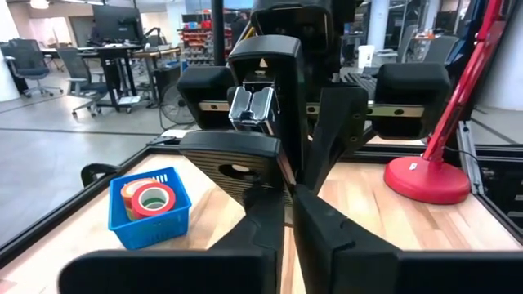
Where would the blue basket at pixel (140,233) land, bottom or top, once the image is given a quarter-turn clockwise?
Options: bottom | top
top
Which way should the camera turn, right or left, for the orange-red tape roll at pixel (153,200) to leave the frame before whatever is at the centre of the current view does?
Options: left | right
right
